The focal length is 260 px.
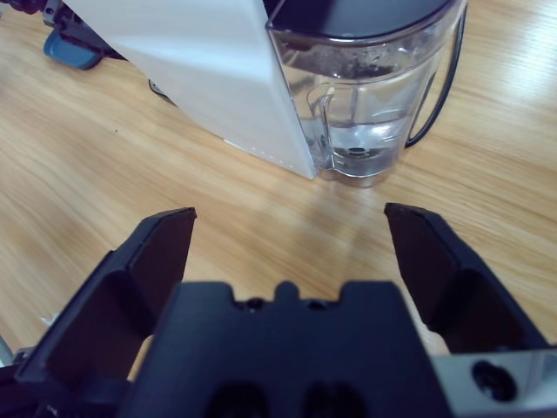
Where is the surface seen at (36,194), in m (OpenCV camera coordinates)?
(-0.374, -0.040, 0.379)

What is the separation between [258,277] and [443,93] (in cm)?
25.5

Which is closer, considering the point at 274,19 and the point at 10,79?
the point at 274,19

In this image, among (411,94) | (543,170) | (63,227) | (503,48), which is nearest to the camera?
(411,94)

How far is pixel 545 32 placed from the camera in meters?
0.237

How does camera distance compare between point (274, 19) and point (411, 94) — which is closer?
point (274, 19)

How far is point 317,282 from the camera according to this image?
0.246 meters

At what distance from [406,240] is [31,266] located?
47.2 centimetres

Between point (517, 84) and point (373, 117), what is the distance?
19.7 cm

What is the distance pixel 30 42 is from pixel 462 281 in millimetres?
795

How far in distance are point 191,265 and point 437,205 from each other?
0.829ft

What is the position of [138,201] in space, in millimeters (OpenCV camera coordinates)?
(-183, -25, 322)

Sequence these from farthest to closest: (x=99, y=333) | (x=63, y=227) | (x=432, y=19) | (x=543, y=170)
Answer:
(x=63, y=227) → (x=543, y=170) → (x=432, y=19) → (x=99, y=333)

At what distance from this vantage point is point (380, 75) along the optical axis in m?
0.113

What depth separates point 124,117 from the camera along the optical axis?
1.187 ft

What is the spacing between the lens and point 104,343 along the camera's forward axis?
67 millimetres

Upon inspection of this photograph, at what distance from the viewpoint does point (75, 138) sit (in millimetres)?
382

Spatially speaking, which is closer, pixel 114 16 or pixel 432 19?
pixel 432 19

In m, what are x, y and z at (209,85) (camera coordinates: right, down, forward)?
(-0.054, -0.096, 0.183)

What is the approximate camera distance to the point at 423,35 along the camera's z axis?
0.316 feet

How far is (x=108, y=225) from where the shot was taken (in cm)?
32.7

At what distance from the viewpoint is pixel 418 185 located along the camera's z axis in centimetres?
24.1
